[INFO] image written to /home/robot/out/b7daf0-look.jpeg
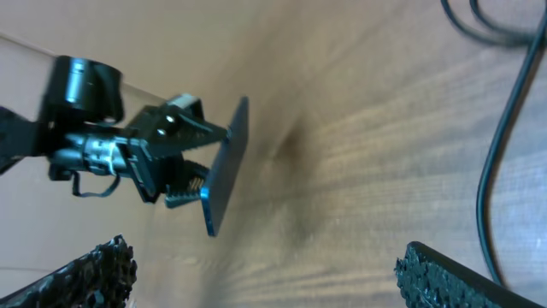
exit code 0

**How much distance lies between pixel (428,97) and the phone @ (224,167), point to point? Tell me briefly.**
Somewhere around 19.9 cm.

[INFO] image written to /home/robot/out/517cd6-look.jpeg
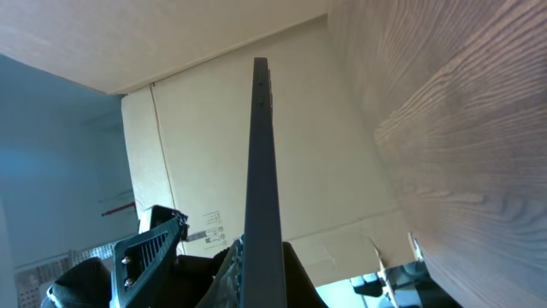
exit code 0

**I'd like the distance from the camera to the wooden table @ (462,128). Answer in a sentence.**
I'd say 33.5 cm.

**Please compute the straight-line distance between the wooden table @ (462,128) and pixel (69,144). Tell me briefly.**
Straight line: 270.4 cm.

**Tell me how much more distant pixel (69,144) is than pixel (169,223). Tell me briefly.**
203.1 cm behind.

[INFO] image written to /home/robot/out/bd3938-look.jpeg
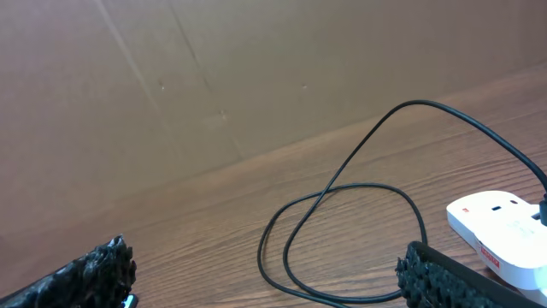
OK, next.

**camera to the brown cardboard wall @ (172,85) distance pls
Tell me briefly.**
About 61.0 cm.

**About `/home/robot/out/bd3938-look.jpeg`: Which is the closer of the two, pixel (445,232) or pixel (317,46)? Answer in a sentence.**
It's pixel (445,232).

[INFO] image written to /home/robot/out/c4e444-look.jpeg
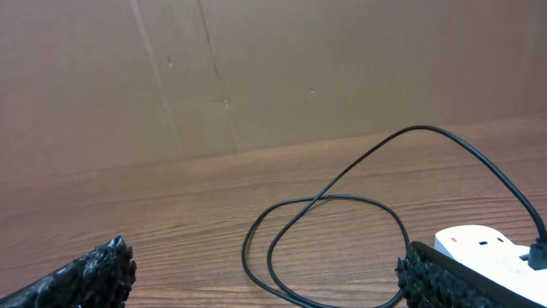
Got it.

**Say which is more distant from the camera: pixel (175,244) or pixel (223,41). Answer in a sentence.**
My answer is pixel (223,41).

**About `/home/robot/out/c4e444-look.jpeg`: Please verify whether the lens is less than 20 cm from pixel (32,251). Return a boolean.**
False

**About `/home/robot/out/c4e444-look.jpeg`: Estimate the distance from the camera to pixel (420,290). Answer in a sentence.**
It's 8.5 cm away.

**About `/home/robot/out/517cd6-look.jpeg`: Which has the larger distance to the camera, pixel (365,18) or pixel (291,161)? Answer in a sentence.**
Pixel (291,161) is the more distant one.

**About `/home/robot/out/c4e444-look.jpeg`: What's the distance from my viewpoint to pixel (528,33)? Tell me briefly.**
50.9 cm, roughly.

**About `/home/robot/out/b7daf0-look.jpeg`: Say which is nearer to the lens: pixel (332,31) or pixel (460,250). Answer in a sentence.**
Pixel (460,250) is in front.

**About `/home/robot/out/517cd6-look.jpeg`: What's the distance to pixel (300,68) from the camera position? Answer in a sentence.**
Pixel (300,68) sits about 87.5 cm away.

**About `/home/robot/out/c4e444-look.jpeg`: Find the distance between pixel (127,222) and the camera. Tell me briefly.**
Maybe 47.8 cm.

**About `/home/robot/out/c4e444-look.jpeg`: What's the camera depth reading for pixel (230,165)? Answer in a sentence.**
It's roughly 60.8 cm from the lens.

